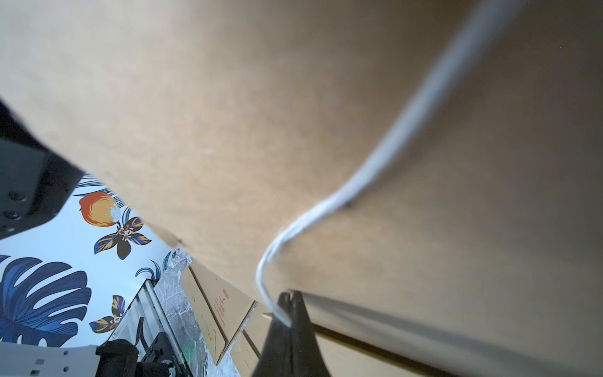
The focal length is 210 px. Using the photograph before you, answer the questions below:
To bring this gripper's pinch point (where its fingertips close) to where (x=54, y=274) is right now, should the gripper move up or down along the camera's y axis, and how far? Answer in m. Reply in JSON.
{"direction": "down", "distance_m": 0.140}

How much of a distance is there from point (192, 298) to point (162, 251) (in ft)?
0.789

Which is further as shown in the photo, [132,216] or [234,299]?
[132,216]

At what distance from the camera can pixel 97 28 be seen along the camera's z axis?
0.040m

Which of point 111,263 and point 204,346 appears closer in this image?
point 204,346

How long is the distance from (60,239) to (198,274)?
31.7 cm

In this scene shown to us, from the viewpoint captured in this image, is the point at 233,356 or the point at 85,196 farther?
the point at 85,196

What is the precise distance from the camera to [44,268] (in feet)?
1.526

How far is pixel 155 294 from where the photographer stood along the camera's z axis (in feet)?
1.839

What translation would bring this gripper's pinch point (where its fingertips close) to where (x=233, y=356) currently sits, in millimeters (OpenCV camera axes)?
(-97, 215, 253)

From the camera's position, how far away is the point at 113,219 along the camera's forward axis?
54.1 cm

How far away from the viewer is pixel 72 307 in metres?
0.506

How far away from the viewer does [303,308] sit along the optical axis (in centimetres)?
8.1

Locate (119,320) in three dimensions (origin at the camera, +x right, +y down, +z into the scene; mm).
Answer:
(-474, 348, 577)

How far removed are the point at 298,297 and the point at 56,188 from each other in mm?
153

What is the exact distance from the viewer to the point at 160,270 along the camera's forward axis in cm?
63.5

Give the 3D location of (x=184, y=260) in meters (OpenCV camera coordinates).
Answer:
(-0.292, 0.193, 0.571)

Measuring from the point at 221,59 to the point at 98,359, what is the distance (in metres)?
0.457

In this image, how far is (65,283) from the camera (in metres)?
0.492

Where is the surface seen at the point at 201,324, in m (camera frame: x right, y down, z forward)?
(-0.180, 0.258, 0.418)

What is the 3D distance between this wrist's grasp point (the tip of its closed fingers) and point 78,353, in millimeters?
389

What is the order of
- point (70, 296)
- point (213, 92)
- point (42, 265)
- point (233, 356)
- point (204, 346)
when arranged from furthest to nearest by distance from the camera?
point (70, 296) → point (42, 265) → point (204, 346) → point (233, 356) → point (213, 92)

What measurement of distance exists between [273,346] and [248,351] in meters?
0.346

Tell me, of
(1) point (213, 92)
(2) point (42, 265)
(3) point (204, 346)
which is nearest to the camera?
(1) point (213, 92)

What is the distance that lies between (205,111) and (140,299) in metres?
0.737

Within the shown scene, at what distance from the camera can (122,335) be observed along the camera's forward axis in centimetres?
53.7

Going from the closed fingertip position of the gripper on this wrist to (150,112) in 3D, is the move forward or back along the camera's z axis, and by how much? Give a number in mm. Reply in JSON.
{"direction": "back", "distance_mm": 49}
